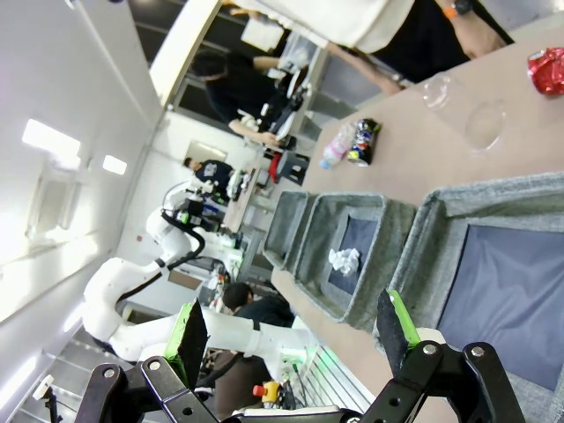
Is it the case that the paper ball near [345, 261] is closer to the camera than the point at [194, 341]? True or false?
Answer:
false
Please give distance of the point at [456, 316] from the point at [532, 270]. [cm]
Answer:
Roughly 11.9 centimeters in a straight line.
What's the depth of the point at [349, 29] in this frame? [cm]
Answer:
Estimated at 65.3 centimeters.
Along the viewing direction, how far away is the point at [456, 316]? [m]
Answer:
Looks like 0.351 meters.
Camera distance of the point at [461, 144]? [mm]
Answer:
I'd estimate 450 millimeters.
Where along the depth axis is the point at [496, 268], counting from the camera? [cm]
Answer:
Roughly 31.6 centimeters.
